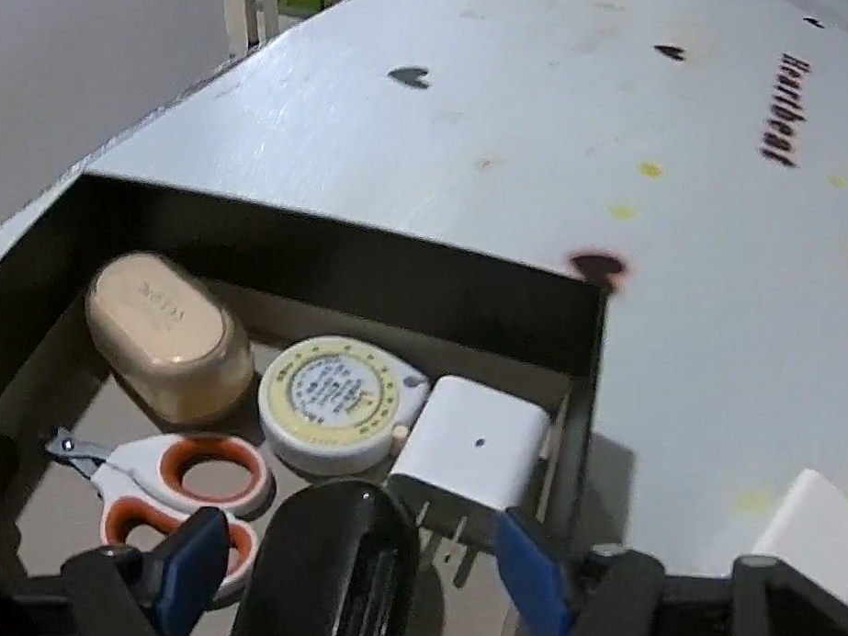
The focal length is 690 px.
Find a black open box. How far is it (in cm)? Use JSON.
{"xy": [318, 246], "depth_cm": 22.9}
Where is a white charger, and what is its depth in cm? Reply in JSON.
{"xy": [479, 448], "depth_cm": 21.0}
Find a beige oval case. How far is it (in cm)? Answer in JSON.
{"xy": [171, 338], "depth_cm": 22.3}
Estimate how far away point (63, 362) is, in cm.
25.1
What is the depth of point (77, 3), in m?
1.014
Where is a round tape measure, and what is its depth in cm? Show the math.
Pixel: (336, 407)
Opposite edges: (296, 474), (367, 343)
Span in the image = √((367 − 296)² + (474 − 343)²) = 149 px
True span ≈ 5.4 cm
Depth = focal length × true span ÷ span in the image = 690 × 5.4 ÷ 149 = 25.0 cm
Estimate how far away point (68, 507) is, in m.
0.222
